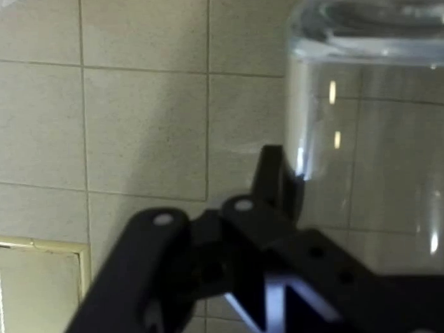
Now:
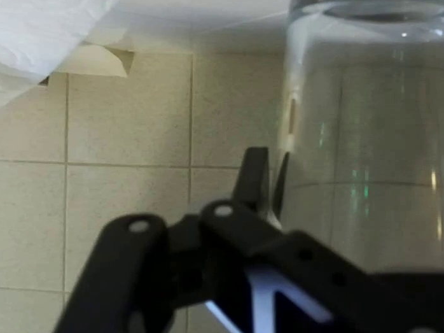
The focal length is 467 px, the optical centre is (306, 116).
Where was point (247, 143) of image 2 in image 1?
[268, 51]
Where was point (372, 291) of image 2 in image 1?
on the gripper
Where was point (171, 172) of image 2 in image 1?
[188, 78]
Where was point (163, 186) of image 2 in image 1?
[180, 91]
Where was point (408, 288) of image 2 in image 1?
on the gripper
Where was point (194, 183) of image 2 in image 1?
[212, 89]
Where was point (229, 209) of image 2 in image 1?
on the gripper
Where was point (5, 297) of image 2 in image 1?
[30, 193]
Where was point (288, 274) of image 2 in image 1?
on the gripper
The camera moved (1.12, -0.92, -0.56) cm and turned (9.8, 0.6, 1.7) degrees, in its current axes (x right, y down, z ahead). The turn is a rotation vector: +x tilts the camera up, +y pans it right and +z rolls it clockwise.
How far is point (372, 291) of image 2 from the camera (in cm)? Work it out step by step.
In image 1: it moves with the camera, so can't triangulate
Estimated depth ≈ 8.0 cm
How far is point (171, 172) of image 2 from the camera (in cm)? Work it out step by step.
In image 1: (188, 78)
Lens distortion: small
Corrected for the turn = (188, 78) rotated by (-9.8, -0.6, -1.7) degrees = (183, 162)
Disparity in x = 183 − 171 = 12 px
Pixels from centre = 183 − 306 = -123 px
Depth = (focal length × move right − pixels from centre × move ahead) / disparity = (467 × 1.12 − (-123) × (-0.56)) / 12 = (523.04 − 68.88) / 12 = 454.16 / 12 = 37.8 cm
